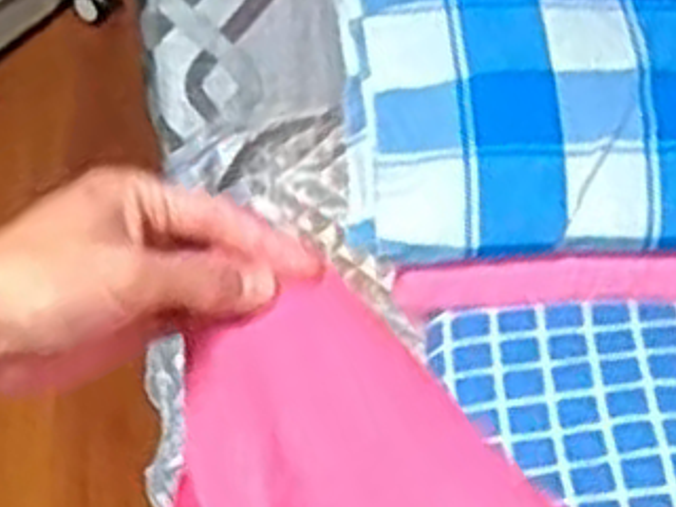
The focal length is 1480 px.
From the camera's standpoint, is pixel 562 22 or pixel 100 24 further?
pixel 100 24

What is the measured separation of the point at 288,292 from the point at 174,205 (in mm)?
53

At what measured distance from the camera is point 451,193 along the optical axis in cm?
121.4

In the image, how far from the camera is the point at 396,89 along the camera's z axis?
4.227 feet

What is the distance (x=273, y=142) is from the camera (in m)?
1.53

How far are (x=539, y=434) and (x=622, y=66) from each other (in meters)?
0.33

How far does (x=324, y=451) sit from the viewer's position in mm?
568

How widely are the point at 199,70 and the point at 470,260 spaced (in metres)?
0.40

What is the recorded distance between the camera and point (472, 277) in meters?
1.25

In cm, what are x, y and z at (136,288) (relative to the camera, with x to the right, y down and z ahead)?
(-7.1, 1.2, 52.8)

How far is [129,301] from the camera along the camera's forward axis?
1.736ft

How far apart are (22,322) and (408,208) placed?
732 millimetres

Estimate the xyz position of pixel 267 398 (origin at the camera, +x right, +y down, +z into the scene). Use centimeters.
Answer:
(-2.7, 5.6, 56.9)

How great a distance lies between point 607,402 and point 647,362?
0.05m

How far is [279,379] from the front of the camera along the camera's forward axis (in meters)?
0.56

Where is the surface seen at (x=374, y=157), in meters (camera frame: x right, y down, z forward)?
(0.031, -0.081, 1.253)

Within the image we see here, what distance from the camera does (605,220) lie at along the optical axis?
1.21m

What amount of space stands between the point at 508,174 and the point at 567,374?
0.17 m

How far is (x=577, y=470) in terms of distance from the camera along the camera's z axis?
1128 millimetres
